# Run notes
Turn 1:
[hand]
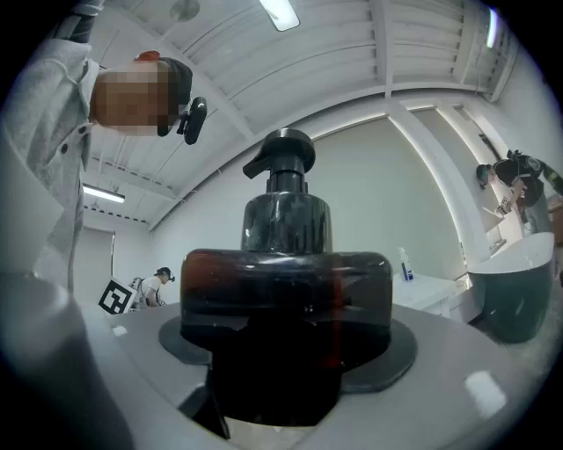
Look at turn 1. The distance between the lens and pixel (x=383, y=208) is 1.1 meters.
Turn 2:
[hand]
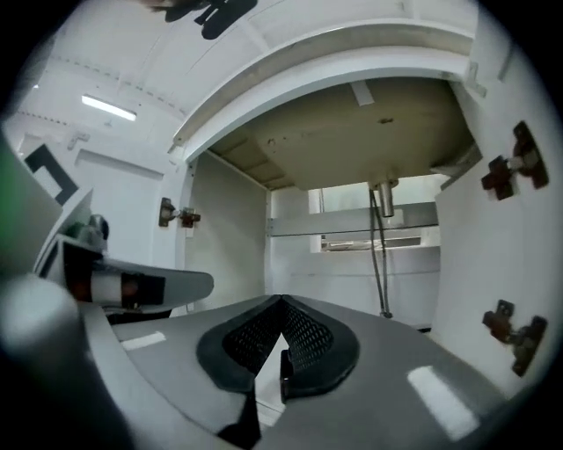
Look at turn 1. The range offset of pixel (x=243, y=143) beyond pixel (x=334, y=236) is 0.3 meters.
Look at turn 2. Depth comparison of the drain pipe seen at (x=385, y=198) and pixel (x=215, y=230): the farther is pixel (x=215, y=230).
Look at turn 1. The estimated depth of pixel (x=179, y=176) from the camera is 1.8 meters.
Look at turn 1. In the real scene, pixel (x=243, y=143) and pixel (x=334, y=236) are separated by 1.6 meters, point to point.
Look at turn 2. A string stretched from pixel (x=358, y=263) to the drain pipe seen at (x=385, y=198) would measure 0.3 meters.
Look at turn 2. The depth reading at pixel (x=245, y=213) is 0.5 meters.
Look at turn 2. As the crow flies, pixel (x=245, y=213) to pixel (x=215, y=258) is 0.2 meters.
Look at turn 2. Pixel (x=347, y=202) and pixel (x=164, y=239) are 0.7 meters apart.
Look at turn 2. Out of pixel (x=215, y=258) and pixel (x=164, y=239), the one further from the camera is pixel (x=215, y=258).
